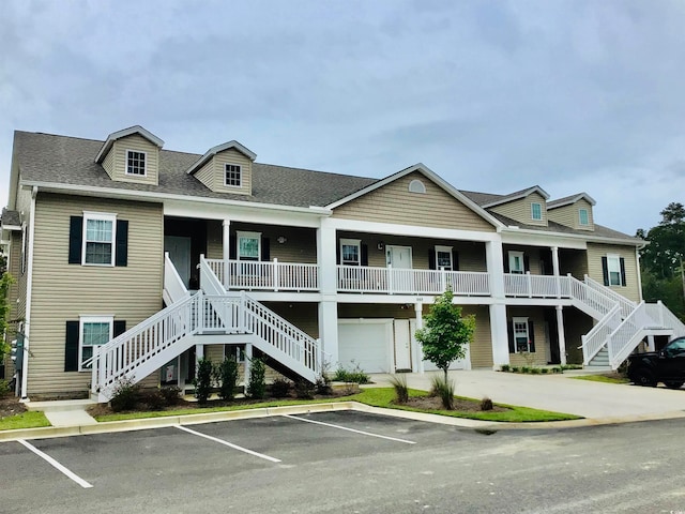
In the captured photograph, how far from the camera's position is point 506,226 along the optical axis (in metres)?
23.8

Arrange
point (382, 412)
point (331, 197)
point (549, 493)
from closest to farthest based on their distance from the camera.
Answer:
point (549, 493) < point (382, 412) < point (331, 197)

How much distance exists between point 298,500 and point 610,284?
24808 millimetres

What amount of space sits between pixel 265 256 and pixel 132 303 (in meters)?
5.32

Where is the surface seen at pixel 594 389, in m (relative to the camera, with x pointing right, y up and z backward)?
(7.45, -3.91, -16.72)

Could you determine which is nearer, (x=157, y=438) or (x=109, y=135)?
(x=157, y=438)

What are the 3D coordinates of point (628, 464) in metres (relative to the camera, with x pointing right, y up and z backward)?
(3.83, -2.77, -7.56)

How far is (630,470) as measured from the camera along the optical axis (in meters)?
7.18

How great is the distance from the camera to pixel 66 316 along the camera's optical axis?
15.9 m

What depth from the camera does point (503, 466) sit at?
7.56m

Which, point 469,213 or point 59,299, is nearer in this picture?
point 59,299

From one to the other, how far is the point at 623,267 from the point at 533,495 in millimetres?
24712

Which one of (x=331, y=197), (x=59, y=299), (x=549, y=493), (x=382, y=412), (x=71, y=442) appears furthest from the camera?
(x=331, y=197)

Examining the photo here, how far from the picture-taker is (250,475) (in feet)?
23.9

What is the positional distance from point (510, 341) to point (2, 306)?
19.9 metres

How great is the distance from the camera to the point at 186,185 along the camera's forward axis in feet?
62.4

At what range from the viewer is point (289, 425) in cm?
1171

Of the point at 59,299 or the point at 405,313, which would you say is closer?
the point at 59,299

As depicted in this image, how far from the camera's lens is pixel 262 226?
821 inches

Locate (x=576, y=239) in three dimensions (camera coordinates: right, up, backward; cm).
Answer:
(1075, 81, -2600)

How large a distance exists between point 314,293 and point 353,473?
12.5 m

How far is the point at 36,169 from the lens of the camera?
1645 centimetres

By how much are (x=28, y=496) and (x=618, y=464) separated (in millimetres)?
7373
